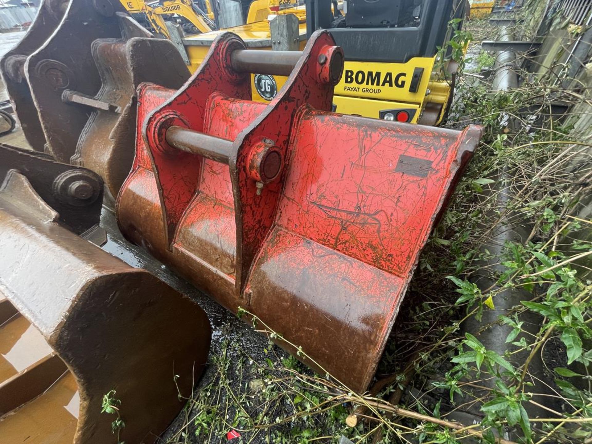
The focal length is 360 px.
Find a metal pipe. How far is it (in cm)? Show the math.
Location: (495, 257)
Edge pixels: (501, 29), (530, 417)
Apparent size = sqrt((530 - 501)**2 + (417 - 29)**2) = 389 px
Physical size ~ 190.4 cm
Depth = focal length * physical size / apparent size = 360 * 190.4 / 389 = 176.2 cm
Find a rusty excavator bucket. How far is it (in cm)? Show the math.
Location: (288, 200)
Edge pixels: (140, 88), (406, 286)
Apparent size = sqrt((406 - 140)**2 + (286 - 88)**2) = 332 px
Physical size ~ 141.0 cm
Depth = focal length * physical size / apparent size = 360 * 141.0 / 332 = 152.9 cm
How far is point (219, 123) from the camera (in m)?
1.83
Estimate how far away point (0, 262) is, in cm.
132.6
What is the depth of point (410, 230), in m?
1.32
